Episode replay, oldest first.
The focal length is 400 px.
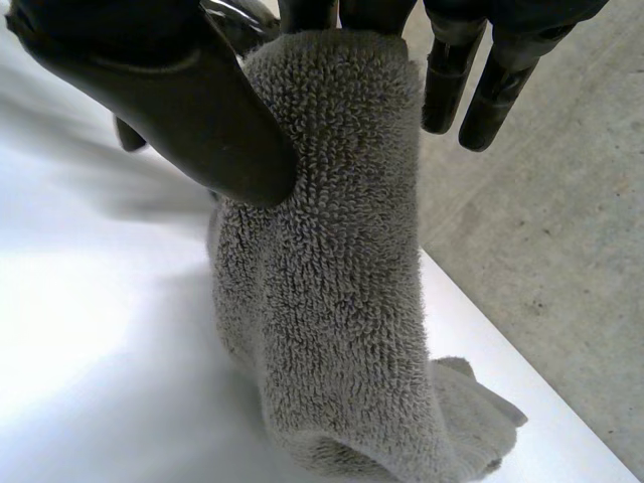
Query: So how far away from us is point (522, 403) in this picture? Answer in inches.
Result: 20.7in
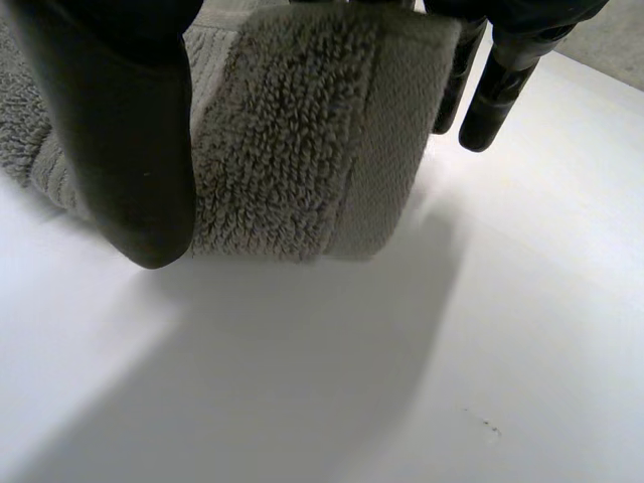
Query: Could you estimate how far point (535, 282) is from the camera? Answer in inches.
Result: 7.7in
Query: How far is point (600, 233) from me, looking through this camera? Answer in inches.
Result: 9.2in
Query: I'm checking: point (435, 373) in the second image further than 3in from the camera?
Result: Yes
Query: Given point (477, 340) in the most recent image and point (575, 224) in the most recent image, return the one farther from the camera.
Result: Point (575, 224) in the most recent image
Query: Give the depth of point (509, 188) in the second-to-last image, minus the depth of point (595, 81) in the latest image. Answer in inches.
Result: 5.2in
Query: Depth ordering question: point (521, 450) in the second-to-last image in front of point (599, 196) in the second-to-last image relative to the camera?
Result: Yes
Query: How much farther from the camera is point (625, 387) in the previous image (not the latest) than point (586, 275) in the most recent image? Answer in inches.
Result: 13.8in
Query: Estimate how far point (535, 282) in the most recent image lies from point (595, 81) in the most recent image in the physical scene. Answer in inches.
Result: 19.3in
